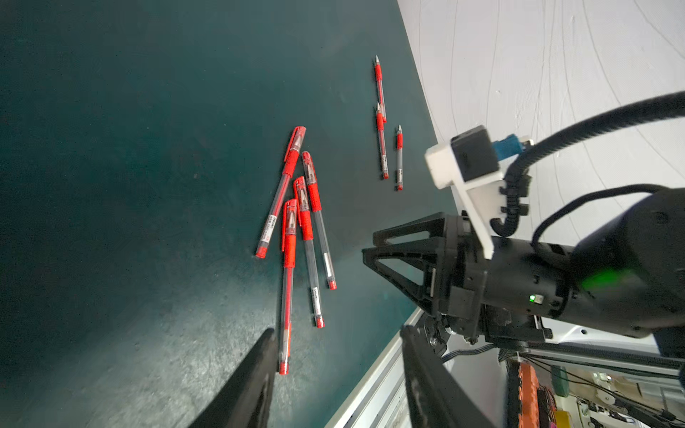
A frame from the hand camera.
Query: distance left right from fingers to the outermost pen at (310, 176)? No need to be exact. Don't use digits.
Result: Thirty-two millimetres to the left
Query: Ignoring left-right and up-down, how far ahead of the fingers along the gripper's axis is the outermost pen at (310, 176)? No need to be exact. Don't use digits.
Result: One hundred ninety-one millimetres
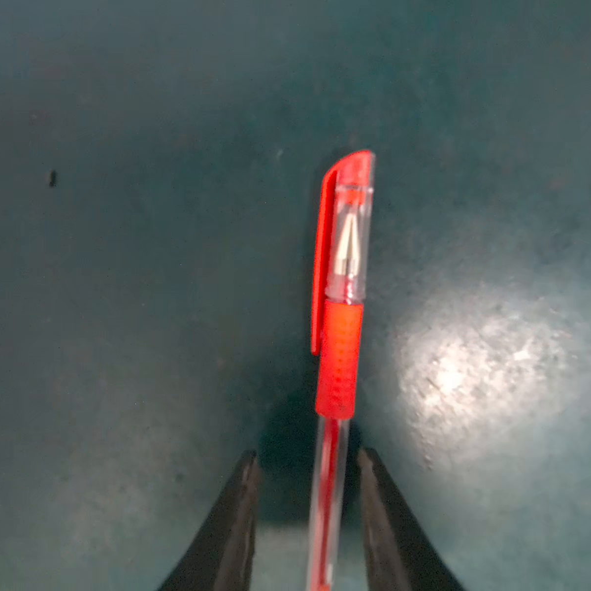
Query: distance left right from fingers to the pen at (344, 200)? No need to be exact. Don't use digits.
Result: Nine millimetres to the right
Query: Ignoring left-right and up-down, how far ahead of the fingers along the gripper's axis is the pen at (344, 200)? No need to be exact. Don't use digits.
Result: Twenty-four millimetres
